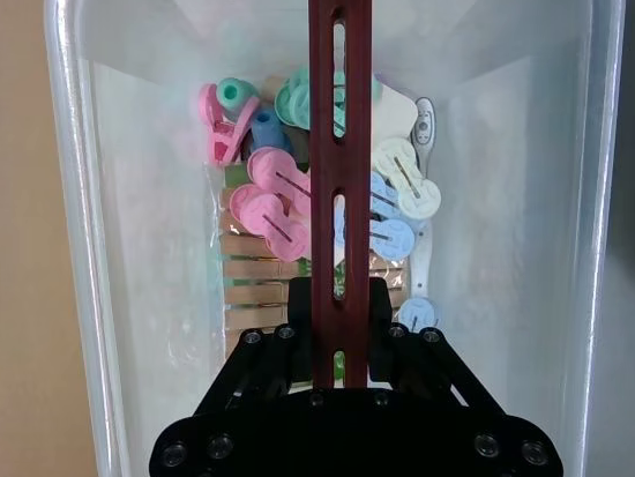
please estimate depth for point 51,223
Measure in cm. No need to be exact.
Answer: 37 centimeters
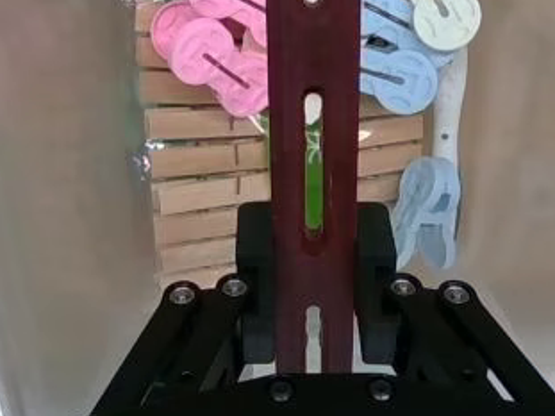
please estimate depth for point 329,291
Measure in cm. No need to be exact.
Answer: 17 centimeters
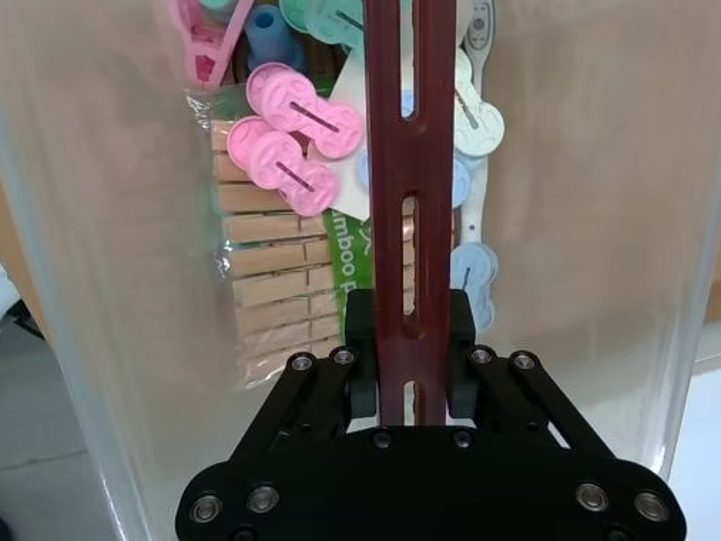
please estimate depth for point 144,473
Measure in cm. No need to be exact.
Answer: 38 centimeters
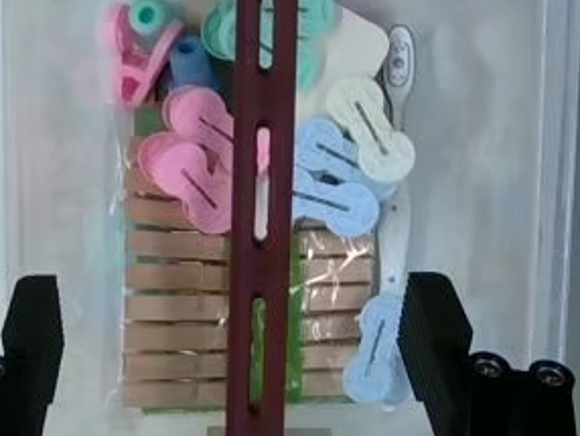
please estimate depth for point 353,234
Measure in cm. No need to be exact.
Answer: 38 centimeters
